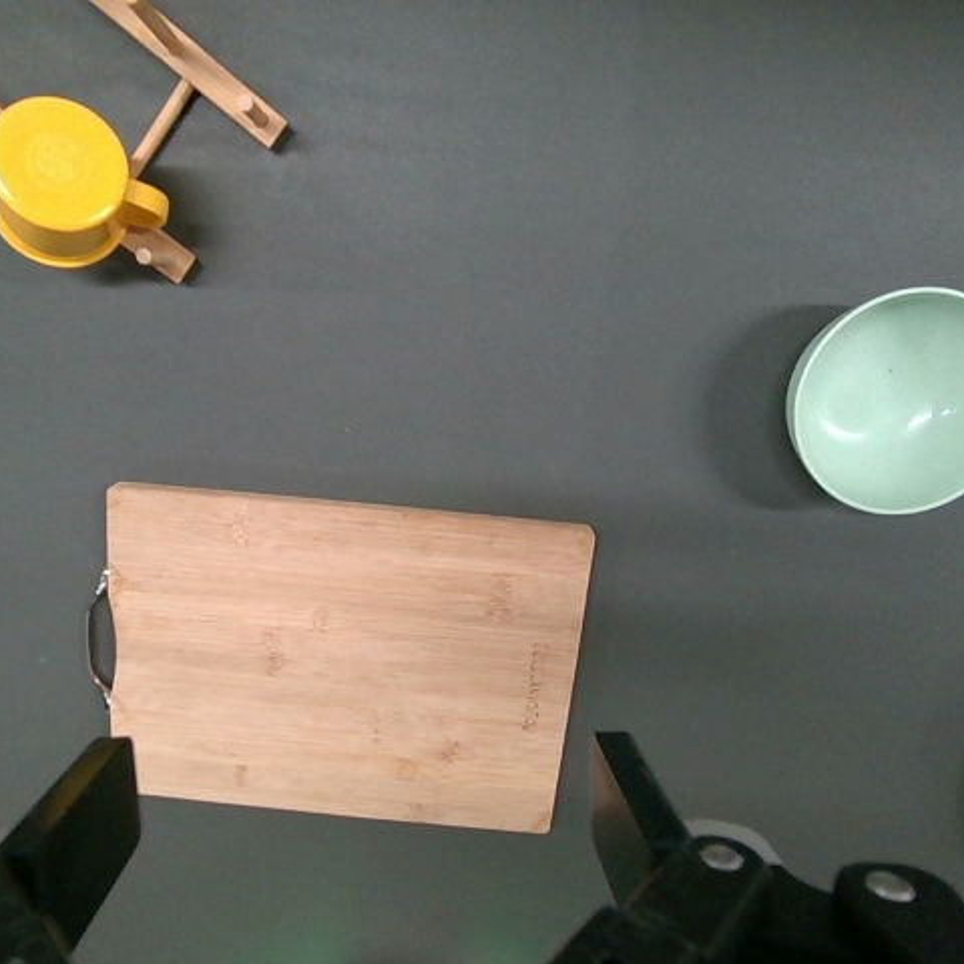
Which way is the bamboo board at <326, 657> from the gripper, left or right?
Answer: left
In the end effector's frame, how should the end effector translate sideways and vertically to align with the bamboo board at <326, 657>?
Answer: left: 5.4 centimeters; down: 8.9 centimeters
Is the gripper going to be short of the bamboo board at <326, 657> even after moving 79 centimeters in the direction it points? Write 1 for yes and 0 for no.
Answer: 0
